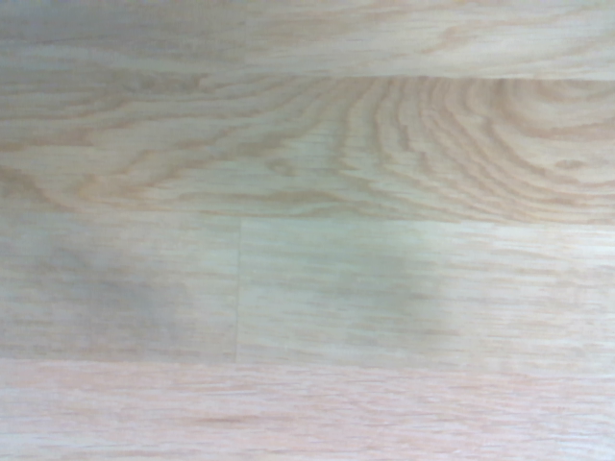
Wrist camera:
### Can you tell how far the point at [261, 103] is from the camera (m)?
0.211 metres

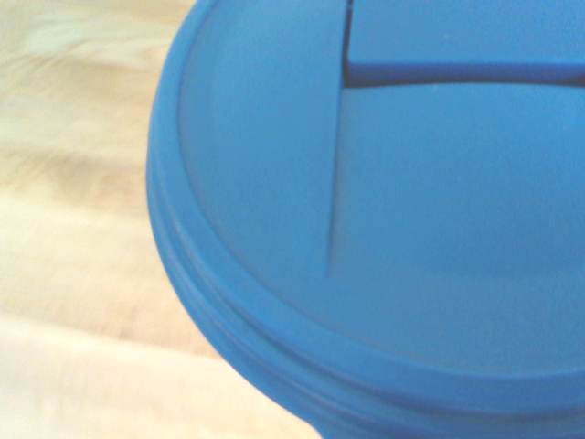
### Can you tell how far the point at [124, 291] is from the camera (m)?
0.434 metres

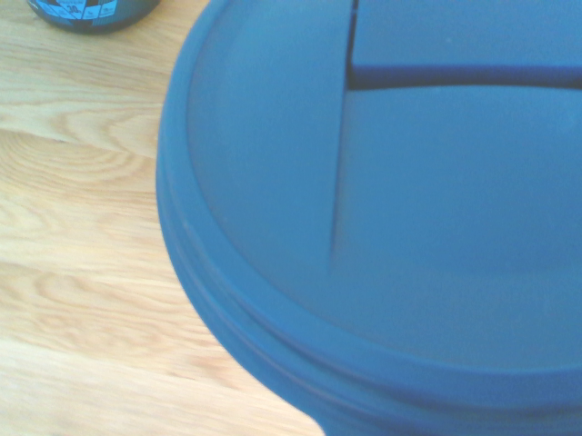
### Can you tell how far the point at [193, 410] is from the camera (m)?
0.347 metres

